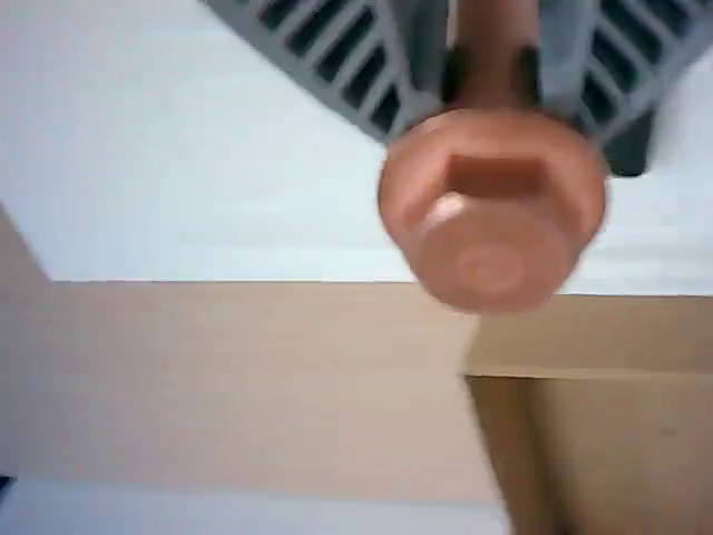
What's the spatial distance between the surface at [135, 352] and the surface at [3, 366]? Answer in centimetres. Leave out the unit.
9.0
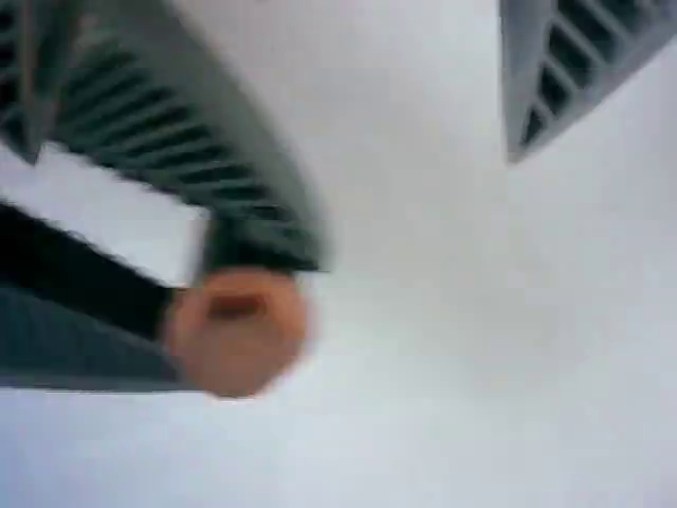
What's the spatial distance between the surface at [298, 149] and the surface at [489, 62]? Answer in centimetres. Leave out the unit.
13.2
